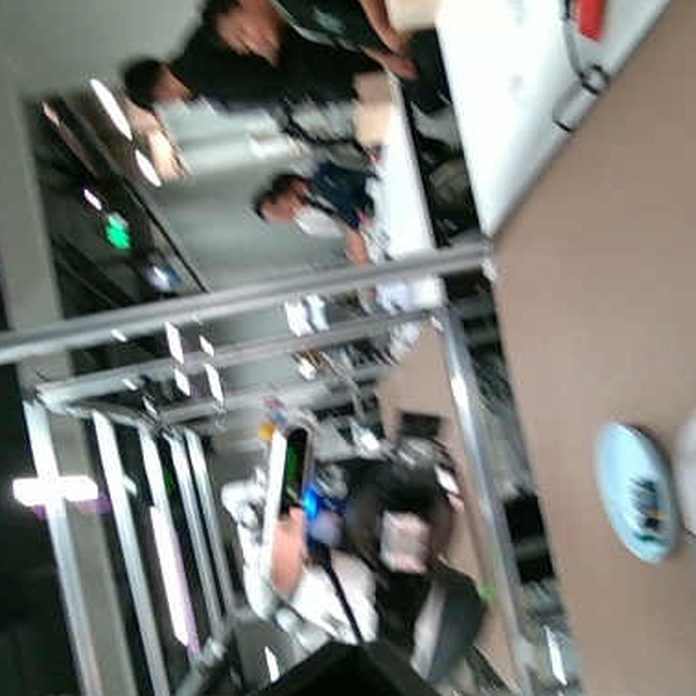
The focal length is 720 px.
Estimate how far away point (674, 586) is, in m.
0.916
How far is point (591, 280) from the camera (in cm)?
97.9
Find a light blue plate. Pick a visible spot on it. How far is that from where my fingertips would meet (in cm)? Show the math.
Where the fingertips would meet: pixel (362, 672), depth ≈ 16.4 cm
Light blue plate: pixel (636, 485), depth ≈ 93.6 cm
Ahead = object depth - fingertip depth = 93.6 - 16.4 = 77.2 cm
Right of the fingertips ≈ 30.9 cm
Down from the fingertips ≈ 3.5 cm
Total distance = √(ahead² + right² + down²) = √(77.2² + 30.9² + 3.5²) = 83.2 cm
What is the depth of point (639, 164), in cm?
78.7
